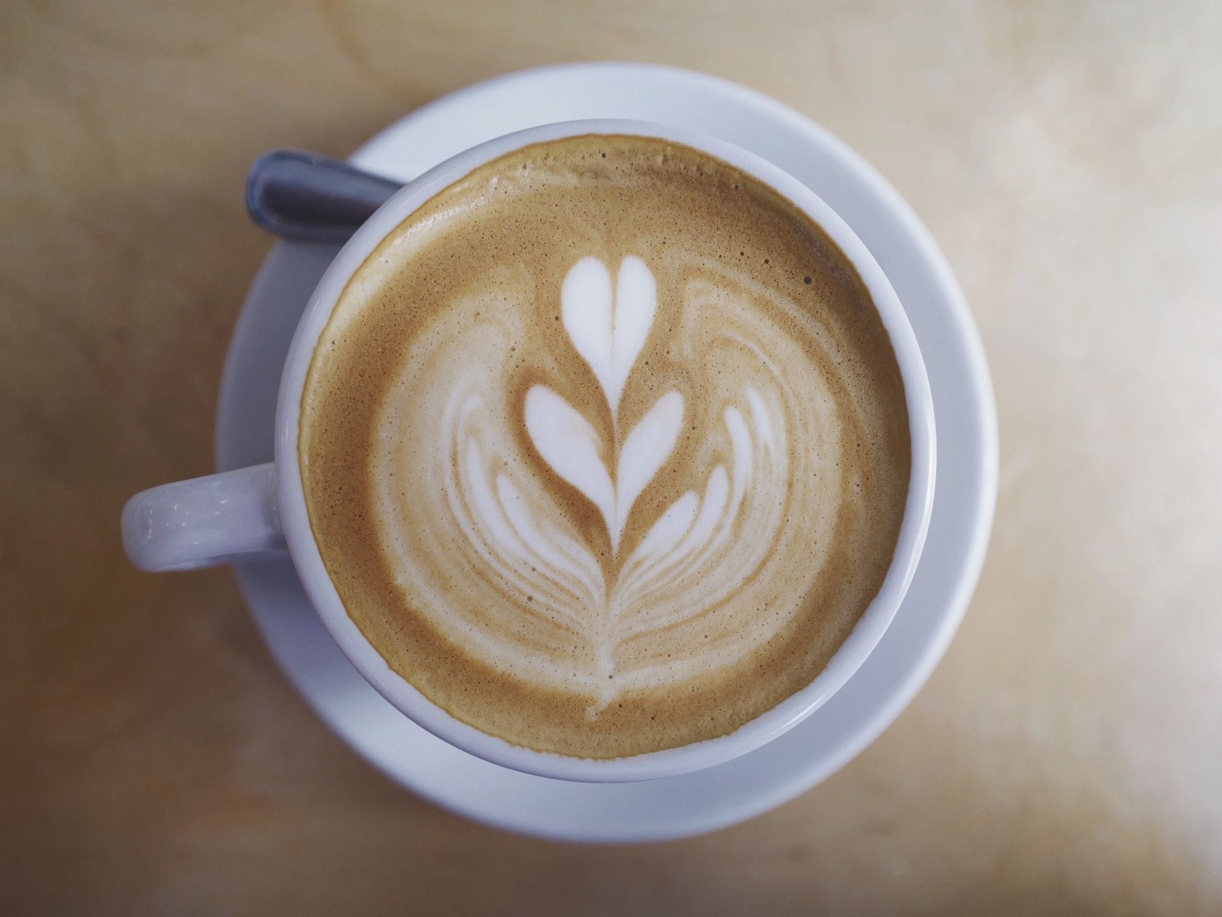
What's the z-distance of the cup handle at (204,521) from the camera?
Answer:
16.7 centimetres from the camera.
the depth at the white saucer?
Answer:
That's 19.5 centimetres.
Between the white ceramic mug at (281,499) and the latte at (606,449), what's the distance?
Answer:
They're about 5.3 centimetres apart.
The metal spoon vs the white ceramic mug, which is nearer the lens?
Answer:
The white ceramic mug, by the look of it.
What's the camera depth reading for the latte?
Answer:
Roughly 17.7 centimetres from the viewpoint.
What distance separates the spot at pixel (425,508) from the camera?
Answer:
Around 17.5 centimetres.
